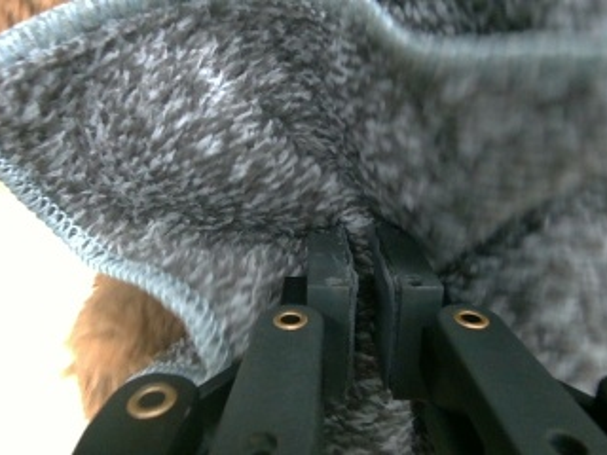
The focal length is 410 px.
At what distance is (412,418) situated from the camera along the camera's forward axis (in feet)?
0.32

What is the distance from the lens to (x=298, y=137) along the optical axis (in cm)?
10.9

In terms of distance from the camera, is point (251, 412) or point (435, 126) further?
point (435, 126)

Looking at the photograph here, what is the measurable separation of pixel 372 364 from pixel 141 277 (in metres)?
0.06

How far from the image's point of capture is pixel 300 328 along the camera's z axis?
7.2 centimetres

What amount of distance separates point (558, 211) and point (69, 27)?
0.388 feet

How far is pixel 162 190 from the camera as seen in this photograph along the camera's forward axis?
0.11 meters

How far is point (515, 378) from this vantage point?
0.06m

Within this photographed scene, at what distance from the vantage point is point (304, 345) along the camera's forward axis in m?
0.07

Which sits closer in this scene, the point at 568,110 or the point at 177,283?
the point at 568,110

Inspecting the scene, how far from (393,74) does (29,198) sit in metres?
0.09

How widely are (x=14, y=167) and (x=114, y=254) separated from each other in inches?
1.28

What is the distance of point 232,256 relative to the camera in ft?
0.37

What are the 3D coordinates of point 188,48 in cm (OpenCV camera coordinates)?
(-2.7, -4.2, 9.8)

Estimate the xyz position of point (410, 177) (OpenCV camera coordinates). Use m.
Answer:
(0.025, -0.012, 0.094)

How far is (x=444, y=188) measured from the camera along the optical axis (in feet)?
0.30
